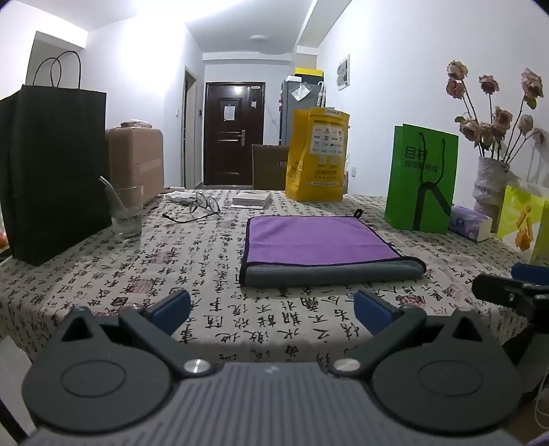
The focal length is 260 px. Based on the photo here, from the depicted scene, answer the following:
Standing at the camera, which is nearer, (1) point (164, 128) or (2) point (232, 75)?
(1) point (164, 128)

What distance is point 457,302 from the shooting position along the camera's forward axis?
0.957 ft

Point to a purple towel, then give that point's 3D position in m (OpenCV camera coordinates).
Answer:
[316,238], at (0.086, 0.020, 0.512)

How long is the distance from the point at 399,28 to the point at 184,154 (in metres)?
3.555

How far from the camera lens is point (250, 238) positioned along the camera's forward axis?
48.7 cm

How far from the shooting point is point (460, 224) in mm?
576

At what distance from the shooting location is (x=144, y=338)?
68 mm

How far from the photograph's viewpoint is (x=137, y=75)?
2.395m

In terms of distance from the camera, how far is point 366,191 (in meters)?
1.945

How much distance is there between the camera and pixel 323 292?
0.333 meters

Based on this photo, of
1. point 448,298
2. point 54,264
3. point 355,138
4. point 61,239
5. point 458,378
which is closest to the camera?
point 458,378

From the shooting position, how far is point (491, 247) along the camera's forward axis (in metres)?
0.497

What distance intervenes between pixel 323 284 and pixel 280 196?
0.570 m

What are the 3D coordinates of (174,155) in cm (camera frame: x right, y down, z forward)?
(-137.0, -101.6, 328.6)

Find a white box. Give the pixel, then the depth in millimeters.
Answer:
(250, 201), 732 millimeters

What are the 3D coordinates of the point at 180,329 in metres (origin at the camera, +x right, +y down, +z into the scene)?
(-0.099, 0.108, 0.247)

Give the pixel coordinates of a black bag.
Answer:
(55, 168)

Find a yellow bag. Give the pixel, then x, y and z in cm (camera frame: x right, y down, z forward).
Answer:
[318,154], at (14.2, -23.2, 76.4)

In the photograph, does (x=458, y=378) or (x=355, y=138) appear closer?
(x=458, y=378)

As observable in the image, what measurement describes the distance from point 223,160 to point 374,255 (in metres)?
4.777

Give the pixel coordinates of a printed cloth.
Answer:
[205, 274]

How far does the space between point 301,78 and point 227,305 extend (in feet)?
11.462

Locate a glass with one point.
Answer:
[125, 212]
